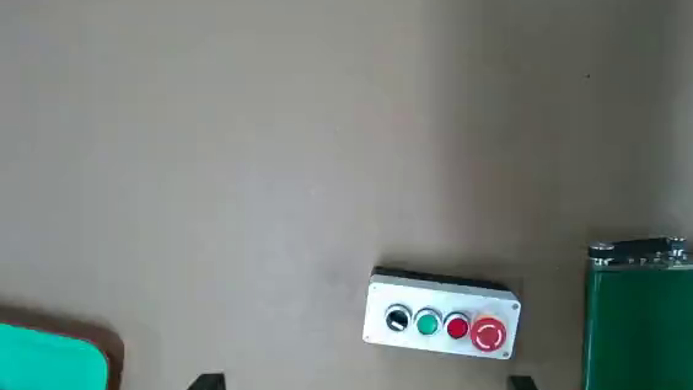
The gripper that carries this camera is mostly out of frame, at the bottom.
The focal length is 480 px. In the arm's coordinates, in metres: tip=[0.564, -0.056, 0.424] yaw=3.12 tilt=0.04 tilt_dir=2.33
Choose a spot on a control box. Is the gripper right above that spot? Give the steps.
Control box: pixel (415, 310)
Spot straight below the gripper: (384, 215)
Offset right in the image ≈ 0.035 m
Offset up in the image ≈ -0.097 m
Image right, in the arm's axes = (cos(yaw), sin(yaw)) = (cos(3.12), sin(3.12)) = (-1.000, 0.022)
Image up, in the arm's axes = (-sin(yaw), cos(yaw)) = (-0.022, -1.000)
Move = offset right × image right + offset up × image up = 0.035 × (-1.000, 0.022) + (-0.097) × (-0.022, -1.000) = (-0.033, 0.098) m
New position = tip + move = (0.564, -0.056) + (-0.033, 0.098) = (0.531, 0.042) m
Length of the move = √((-0.033)² + 0.098²) = 0.103 m
Lined up (within 0.02 m)? 0.103 ≥ 0.02, so no
